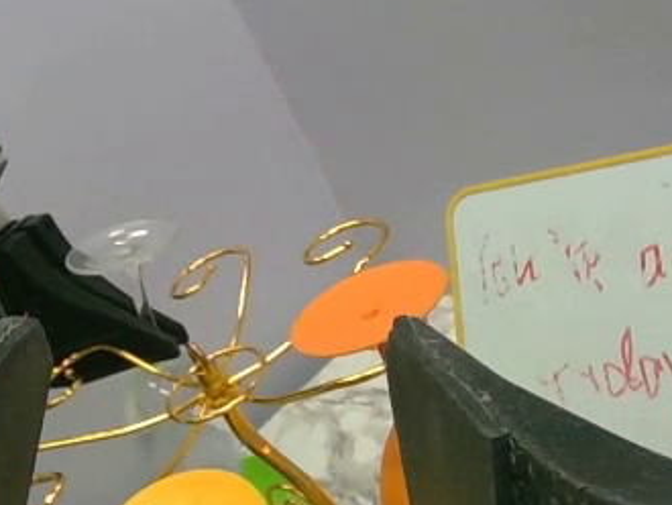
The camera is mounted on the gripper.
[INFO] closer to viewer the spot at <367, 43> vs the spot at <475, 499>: spot at <475, 499>
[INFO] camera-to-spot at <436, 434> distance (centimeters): 11.3
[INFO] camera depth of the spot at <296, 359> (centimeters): 105.2
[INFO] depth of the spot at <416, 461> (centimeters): 12.6
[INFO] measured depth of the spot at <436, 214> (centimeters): 98.2
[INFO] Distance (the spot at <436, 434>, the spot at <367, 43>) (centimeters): 81.3
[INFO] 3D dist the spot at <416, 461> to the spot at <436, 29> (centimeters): 73.7
